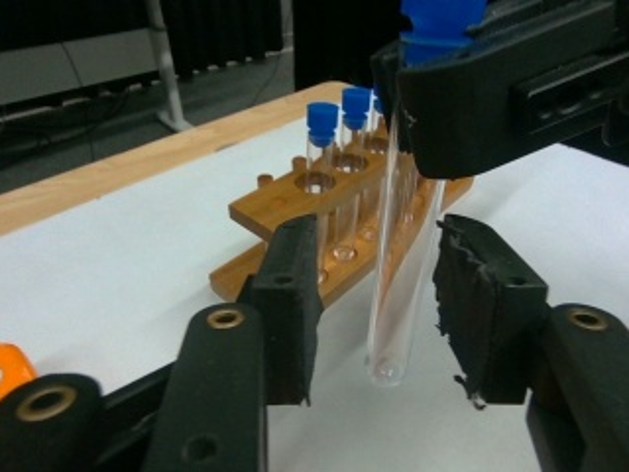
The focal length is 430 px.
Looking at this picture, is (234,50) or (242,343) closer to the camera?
(242,343)

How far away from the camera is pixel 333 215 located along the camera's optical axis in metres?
0.267

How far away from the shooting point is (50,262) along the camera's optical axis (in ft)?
1.013

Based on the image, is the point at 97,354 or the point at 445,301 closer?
the point at 445,301

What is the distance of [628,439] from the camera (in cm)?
4.5

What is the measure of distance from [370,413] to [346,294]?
0.277ft

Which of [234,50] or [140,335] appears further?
[234,50]

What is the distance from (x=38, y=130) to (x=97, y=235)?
183.6 cm

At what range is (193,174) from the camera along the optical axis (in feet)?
1.312

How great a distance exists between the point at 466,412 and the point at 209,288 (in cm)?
17.6

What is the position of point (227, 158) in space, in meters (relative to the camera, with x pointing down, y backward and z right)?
(-0.076, -0.424, -0.085)

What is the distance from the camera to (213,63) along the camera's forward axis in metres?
2.369

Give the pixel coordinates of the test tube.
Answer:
(394, 284)

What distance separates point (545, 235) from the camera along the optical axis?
1.098ft

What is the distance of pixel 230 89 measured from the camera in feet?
7.299

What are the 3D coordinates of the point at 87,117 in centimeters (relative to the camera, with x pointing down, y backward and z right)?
(-52.5, -193.7, -99.7)

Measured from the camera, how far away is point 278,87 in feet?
7.412

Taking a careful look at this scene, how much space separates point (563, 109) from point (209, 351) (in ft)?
0.255
